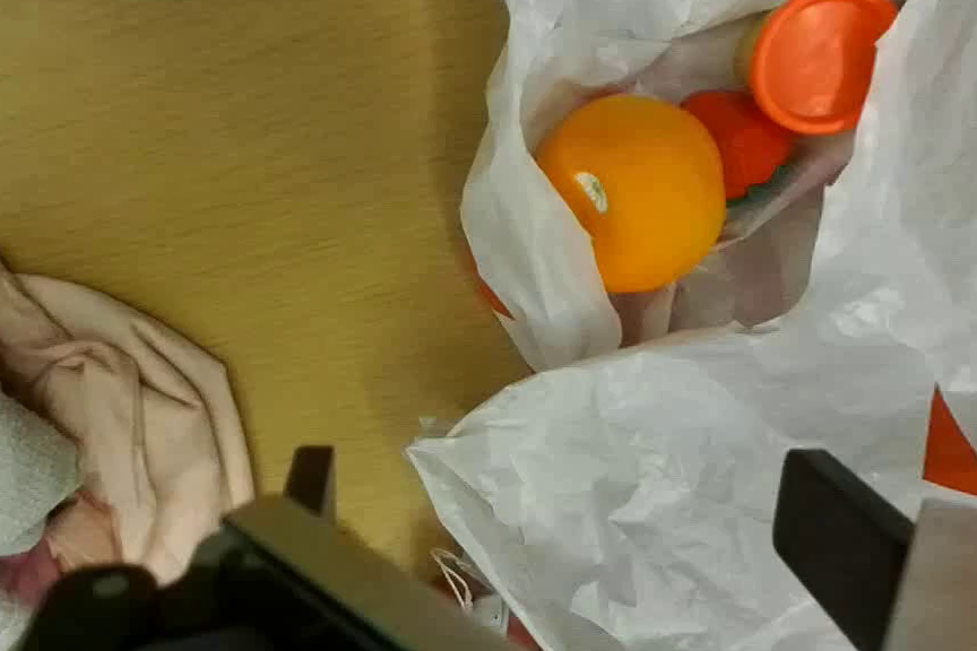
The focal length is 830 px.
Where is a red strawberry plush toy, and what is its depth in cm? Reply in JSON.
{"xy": [738, 144], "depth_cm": 33.3}
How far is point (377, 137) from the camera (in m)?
0.38
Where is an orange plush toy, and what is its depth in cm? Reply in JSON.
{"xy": [639, 192], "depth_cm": 30.9}
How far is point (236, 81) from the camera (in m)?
0.38
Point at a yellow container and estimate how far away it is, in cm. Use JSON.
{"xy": [821, 59], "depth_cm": 30.0}
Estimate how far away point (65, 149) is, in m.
0.40
